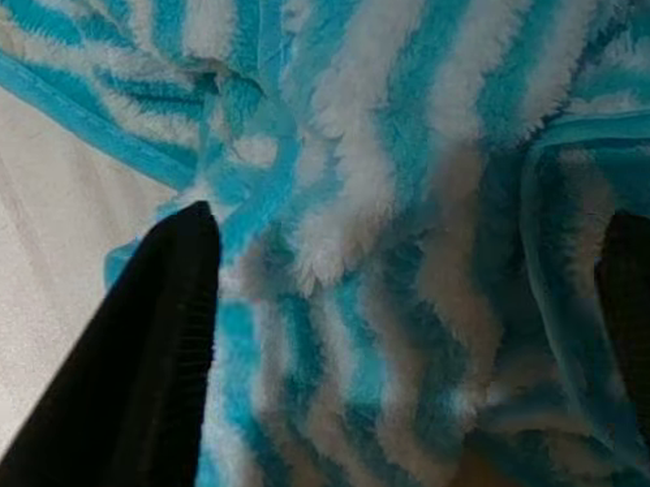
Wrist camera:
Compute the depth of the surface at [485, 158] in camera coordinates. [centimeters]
14.4 cm
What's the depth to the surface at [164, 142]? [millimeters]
197 mm
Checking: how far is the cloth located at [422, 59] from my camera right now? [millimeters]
142 mm
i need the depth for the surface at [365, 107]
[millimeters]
145 mm
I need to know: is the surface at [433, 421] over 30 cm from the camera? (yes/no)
No
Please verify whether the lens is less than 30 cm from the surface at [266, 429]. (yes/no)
Yes
